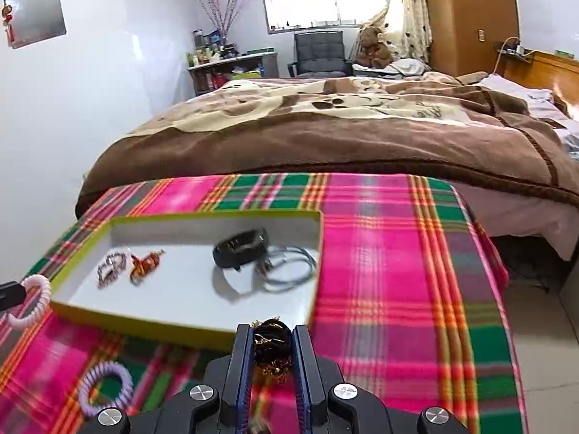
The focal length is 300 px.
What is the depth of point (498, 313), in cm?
19.7
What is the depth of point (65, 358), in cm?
22.9
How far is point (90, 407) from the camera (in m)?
0.18
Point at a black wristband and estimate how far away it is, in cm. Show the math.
Location: (243, 250)
Edge pixels: (214, 263), (268, 239)
Apparent size = sqrt((268 - 214)**2 + (263 - 239)**2) = 59 px
True size ~ 5.3 cm
Distance from the camera = focal length * true size / apparent size = 300 * 5.3 / 59 = 26.9 cm
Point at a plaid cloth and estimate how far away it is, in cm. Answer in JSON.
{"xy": [411, 318], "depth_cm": 21.6}
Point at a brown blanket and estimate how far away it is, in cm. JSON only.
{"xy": [430, 124], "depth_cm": 75.4}
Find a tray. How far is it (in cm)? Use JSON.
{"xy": [192, 302], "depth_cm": 26.5}
